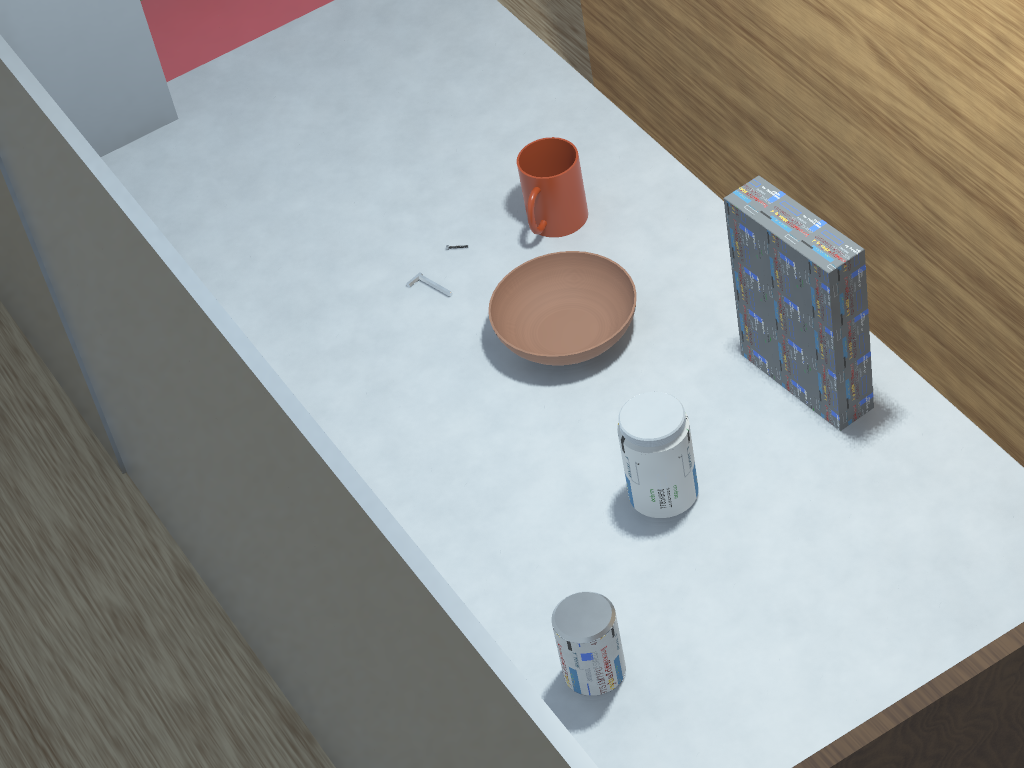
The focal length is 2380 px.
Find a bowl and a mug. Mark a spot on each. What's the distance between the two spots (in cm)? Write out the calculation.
Bowl: at (563, 307), depth ≈ 322.3 cm
Mug: at (552, 187), depth ≈ 326.1 cm
Gap across the image ≈ 16.6 cm
Depth gap = 326.1 - 322.3 = 3.8 cm
Total distance = sqrt(gap across the image^2 + depth gap^2) = sqrt(16.6^2 + 3.8^2) = 17.0 cm
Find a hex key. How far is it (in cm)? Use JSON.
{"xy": [428, 282], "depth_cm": 329.5}
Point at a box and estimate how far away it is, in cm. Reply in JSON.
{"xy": [801, 301], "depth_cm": 289.8}
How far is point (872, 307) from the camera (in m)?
3.660
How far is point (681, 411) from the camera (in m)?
2.866
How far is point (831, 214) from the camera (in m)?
3.628
